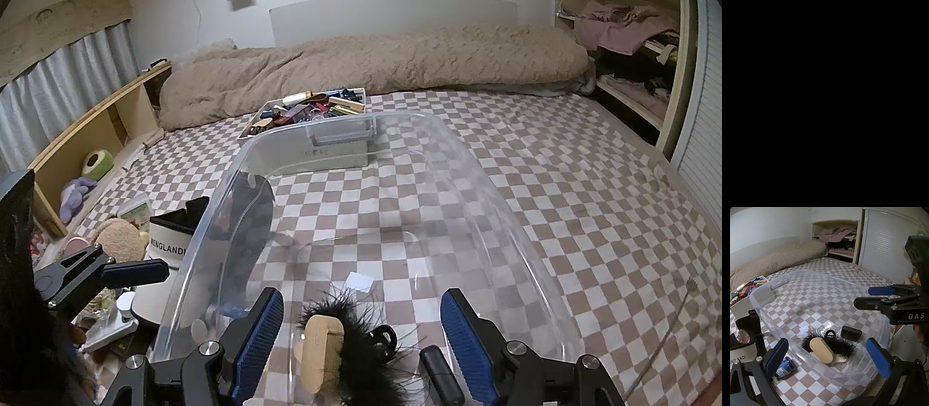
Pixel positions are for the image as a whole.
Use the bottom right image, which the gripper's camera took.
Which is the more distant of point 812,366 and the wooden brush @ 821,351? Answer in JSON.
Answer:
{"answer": "wooden brush @ 821,351"}
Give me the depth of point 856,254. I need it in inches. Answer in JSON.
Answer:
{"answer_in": 38.9}
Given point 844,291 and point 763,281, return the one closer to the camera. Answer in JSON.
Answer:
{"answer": "point 844,291"}
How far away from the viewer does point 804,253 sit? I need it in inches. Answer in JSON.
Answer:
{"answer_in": 38.0}
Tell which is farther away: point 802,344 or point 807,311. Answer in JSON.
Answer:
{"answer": "point 807,311"}
